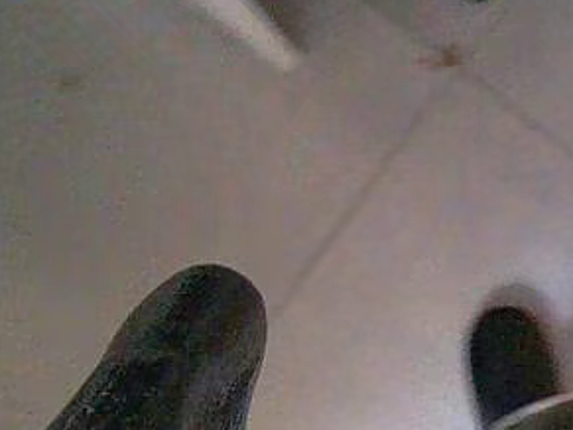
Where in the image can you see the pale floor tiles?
(58,192)

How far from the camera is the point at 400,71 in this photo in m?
0.641

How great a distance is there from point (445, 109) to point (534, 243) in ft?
0.415

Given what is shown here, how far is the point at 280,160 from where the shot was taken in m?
0.659

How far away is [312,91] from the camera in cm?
65.6

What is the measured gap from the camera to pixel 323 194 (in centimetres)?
65.0

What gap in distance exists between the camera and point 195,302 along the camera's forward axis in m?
0.093

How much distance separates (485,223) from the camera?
61.9 centimetres

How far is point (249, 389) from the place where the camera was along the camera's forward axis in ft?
0.325

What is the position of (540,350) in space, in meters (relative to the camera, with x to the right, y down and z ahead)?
(0.192, 0.102, 0.583)

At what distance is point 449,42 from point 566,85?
0.097 m

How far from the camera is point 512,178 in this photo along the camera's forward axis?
61.6 centimetres

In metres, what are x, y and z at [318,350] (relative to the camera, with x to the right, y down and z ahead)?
(0.026, 0.108, 0.644)

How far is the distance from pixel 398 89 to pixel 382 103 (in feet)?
0.054

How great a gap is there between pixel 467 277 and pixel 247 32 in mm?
250
